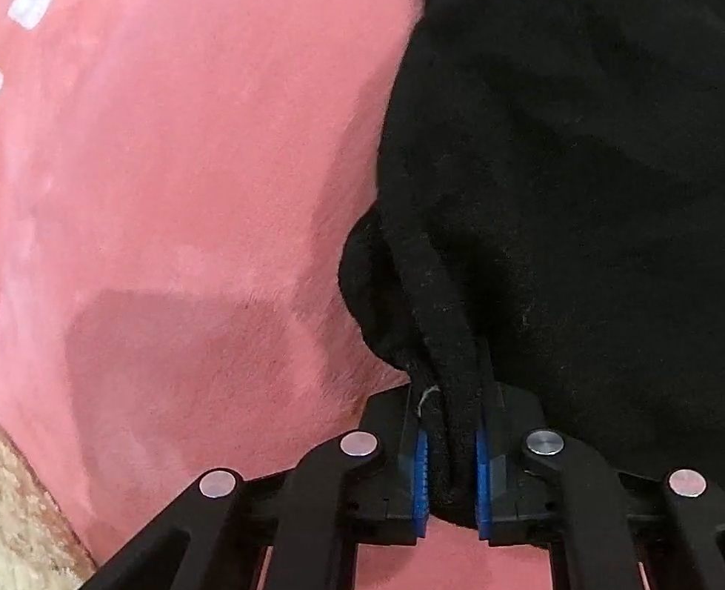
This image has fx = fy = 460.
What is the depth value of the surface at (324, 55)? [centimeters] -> Depth: 17.0 cm.
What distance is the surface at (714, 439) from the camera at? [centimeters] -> It's roughly 12.1 cm from the lens.
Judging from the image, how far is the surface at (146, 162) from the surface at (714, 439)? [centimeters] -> Best guess: 25.3 cm.
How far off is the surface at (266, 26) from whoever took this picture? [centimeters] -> About 17.6 cm from the camera.
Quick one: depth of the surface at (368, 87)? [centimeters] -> The camera is 16.6 cm from the surface at (368, 87).
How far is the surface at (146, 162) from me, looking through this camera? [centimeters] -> 18.3 cm from the camera.
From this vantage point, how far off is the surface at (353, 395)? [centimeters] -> I'd say 16.1 cm.
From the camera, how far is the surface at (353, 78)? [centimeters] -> About 16.7 cm from the camera.
